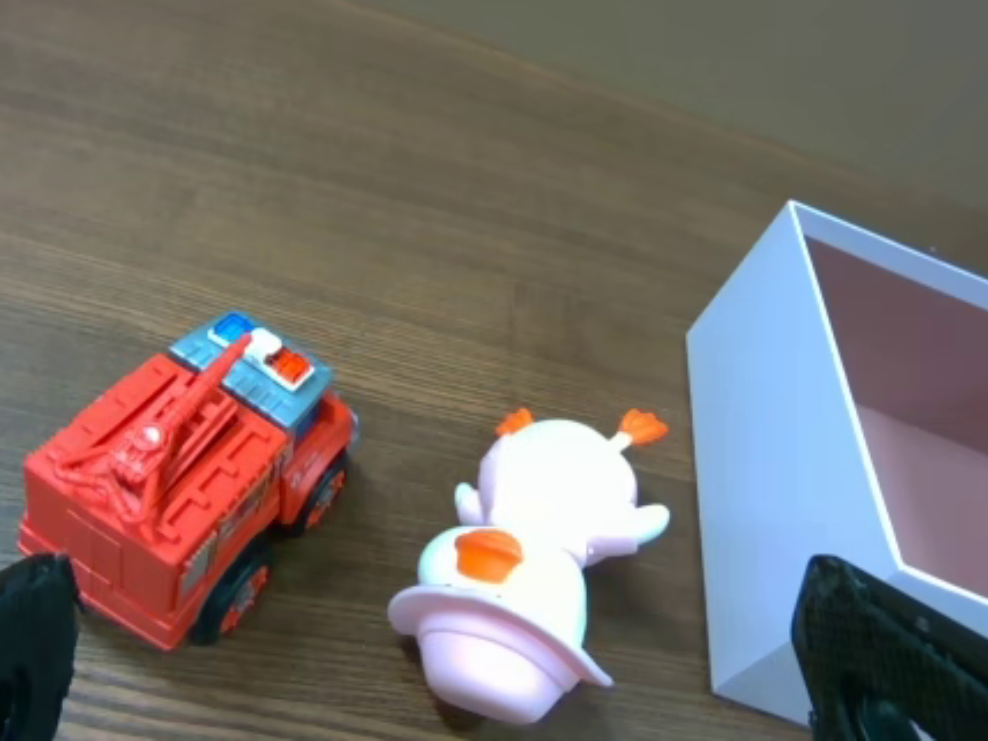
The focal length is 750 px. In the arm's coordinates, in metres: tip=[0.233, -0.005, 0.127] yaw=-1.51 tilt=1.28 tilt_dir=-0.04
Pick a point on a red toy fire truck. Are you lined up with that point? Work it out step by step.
Red toy fire truck: at (185, 488)
Going straight down, the gripper lands: below the image
Offset right in the image ≈ -0.039 m
Offset up in the image ≈ 0.054 m
Image right, in the arm's axes = (cos(yaw), sin(yaw)) = (cos(-1.51), sin(-1.51)) = (0.061, -0.998)
Image up, in the arm's axes = (-sin(yaw), cos(yaw)) = (0.998, 0.061)
Move = offset right * image right + offset up * image up = -0.039 * (0.061, -0.998) + 0.054 * (0.998, 0.061) = (0.052, 0.042) m
Goal = tip + move = (0.233, -0.005) + (0.052, 0.042) = (0.285, 0.037) m
Length of the move = sqrt(0.052^2 + 0.042^2) = 0.067 m
Lined up (within 0.02 m)? 0.067 >= 0.02, so no
